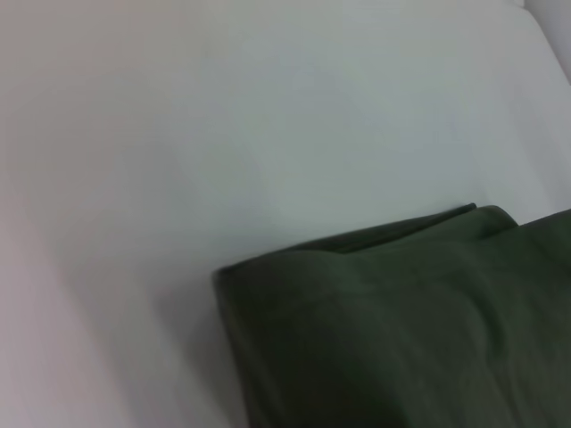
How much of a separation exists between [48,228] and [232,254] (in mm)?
70

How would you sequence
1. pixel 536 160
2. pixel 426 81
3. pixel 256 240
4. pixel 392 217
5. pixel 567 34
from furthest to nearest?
pixel 567 34 > pixel 536 160 > pixel 426 81 > pixel 392 217 > pixel 256 240

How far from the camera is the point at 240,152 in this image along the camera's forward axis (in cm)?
24.1

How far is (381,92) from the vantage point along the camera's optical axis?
1.143 ft

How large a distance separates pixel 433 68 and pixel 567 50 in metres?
0.368

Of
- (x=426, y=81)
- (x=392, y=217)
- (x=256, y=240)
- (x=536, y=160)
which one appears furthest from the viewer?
(x=536, y=160)

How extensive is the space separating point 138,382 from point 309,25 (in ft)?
0.762

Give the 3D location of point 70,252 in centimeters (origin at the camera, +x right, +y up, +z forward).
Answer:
(-6.6, -1.1, 17.2)

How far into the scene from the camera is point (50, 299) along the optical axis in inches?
6.40

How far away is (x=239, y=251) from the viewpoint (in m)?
0.218

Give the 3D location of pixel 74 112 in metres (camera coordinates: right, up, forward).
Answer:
(-0.073, 0.037, 0.194)

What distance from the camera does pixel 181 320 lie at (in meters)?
0.188

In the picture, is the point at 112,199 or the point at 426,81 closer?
the point at 112,199

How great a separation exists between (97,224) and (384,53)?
25.7 centimetres

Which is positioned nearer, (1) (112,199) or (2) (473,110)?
(1) (112,199)

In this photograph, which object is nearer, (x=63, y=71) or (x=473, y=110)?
(x=63, y=71)

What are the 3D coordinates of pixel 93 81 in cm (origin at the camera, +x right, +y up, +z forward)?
(-7.0, 5.1, 20.4)

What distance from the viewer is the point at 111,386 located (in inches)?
6.47

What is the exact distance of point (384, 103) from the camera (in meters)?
0.346

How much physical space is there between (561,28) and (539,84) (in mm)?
153

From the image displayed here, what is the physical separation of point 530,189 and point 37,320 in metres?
0.404

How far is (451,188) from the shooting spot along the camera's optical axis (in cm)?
35.9

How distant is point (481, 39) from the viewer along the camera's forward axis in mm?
519
